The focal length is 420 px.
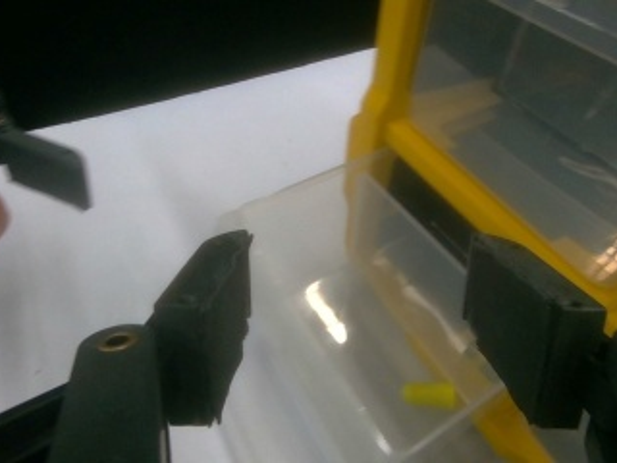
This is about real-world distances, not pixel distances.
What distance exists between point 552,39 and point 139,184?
12.04 inches

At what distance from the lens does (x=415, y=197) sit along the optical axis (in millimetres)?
208

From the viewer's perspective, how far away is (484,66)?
0.156 m

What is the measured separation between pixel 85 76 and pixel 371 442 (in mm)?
413

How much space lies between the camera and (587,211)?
0.456 feet

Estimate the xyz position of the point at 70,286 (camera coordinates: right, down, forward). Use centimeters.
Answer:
(-15.8, 3.6, 28.1)

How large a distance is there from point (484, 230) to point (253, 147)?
255mm

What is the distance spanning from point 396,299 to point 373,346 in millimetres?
42

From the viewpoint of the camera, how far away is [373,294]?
27.4 centimetres

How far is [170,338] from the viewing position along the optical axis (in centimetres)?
6.8

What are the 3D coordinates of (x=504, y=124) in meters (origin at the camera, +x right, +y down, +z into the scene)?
(0.074, -0.041, 0.156)

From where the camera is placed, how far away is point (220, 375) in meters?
0.075

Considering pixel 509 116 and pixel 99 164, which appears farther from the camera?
pixel 99 164

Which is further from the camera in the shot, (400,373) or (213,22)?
(213,22)

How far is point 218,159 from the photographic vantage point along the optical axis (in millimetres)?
369

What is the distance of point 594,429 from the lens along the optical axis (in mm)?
65

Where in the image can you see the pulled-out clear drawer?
(365, 319)

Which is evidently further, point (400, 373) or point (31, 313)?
point (31, 313)
